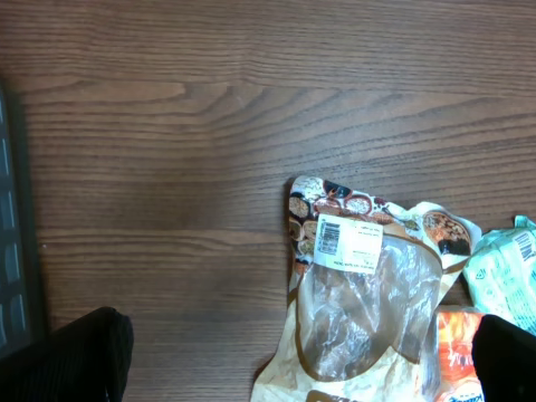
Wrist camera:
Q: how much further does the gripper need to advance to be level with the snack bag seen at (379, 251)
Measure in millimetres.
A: The snack bag seen at (379, 251) is 156 mm ahead.
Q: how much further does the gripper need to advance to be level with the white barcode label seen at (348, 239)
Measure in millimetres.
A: The white barcode label seen at (348, 239) is 160 mm ahead.
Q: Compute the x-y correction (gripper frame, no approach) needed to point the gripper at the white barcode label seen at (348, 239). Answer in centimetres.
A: In the tool frame, pointing the fingers straight at the white barcode label seen at (348, 239) calls for a shift of 3.7 cm to the right and 7.1 cm down.
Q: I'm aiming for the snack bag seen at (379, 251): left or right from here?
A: Going by the photo, right.
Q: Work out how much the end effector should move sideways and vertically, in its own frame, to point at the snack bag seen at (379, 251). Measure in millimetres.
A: To center the snack bag seen at (379, 251) on the tool axis, the gripper moves 59 mm to the right and 80 mm down.
